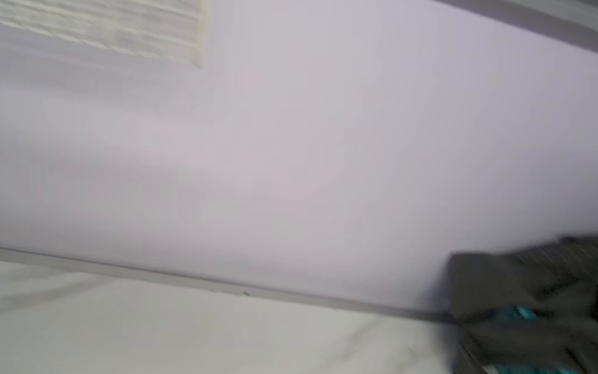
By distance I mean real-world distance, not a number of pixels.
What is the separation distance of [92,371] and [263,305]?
0.224m

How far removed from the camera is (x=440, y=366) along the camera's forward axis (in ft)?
1.793

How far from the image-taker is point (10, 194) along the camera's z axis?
38.7 cm

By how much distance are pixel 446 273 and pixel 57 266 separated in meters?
0.527

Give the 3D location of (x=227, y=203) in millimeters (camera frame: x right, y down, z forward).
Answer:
(-87, 19, 455)

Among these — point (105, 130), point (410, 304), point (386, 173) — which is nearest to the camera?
point (105, 130)

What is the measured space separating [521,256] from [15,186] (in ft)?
2.110

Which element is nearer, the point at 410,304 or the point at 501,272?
the point at 501,272

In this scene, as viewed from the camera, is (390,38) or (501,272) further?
(501,272)

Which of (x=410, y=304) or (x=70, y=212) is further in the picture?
(x=410, y=304)

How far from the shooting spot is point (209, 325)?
449 mm

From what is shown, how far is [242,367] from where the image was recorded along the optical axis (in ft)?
1.391

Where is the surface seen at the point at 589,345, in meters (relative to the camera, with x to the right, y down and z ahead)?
(0.301, 0.161, 0.466)

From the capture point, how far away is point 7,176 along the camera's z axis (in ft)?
1.234

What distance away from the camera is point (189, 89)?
1.230 ft

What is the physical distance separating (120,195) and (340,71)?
265 mm

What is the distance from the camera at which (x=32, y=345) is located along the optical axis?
13.54 inches

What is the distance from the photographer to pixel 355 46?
38.8cm

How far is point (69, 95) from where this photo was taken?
1.149ft

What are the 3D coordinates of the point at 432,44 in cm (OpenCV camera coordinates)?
(11.7, -11.9, 40.3)

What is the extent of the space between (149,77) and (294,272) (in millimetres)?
306

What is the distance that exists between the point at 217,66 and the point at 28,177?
236 mm

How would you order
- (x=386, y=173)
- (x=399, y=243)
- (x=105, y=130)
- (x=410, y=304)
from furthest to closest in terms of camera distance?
(x=410, y=304), (x=399, y=243), (x=386, y=173), (x=105, y=130)
